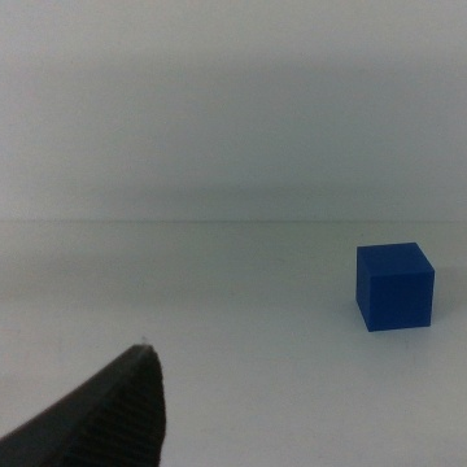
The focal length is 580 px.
From the hand's current position, the blue cube at (x=396, y=286) is to the right.
Projected onto the approach axis, the distance from the fingertips to the blue cube at (x=396, y=286) comes to 0.30 m.
